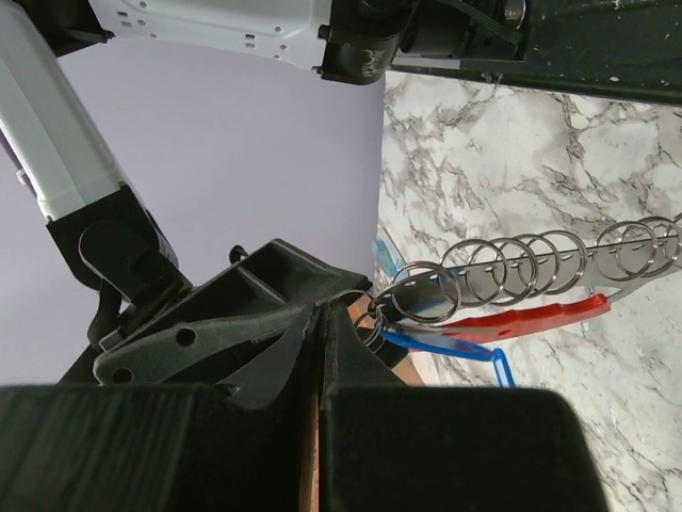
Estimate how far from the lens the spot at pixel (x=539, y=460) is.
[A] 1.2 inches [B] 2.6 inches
A
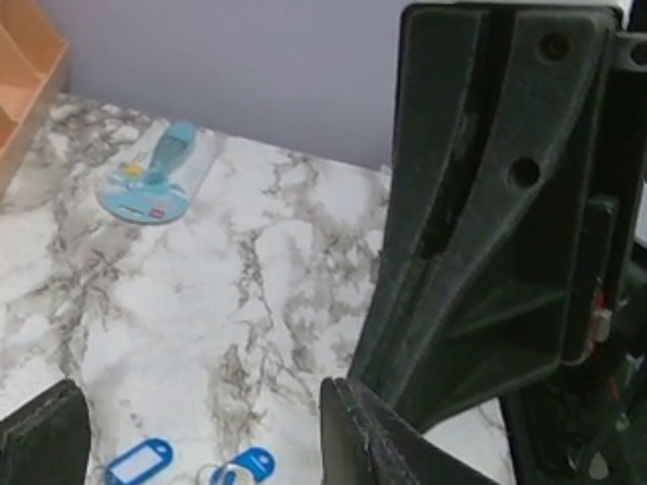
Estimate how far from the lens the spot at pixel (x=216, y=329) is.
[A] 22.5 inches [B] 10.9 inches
A
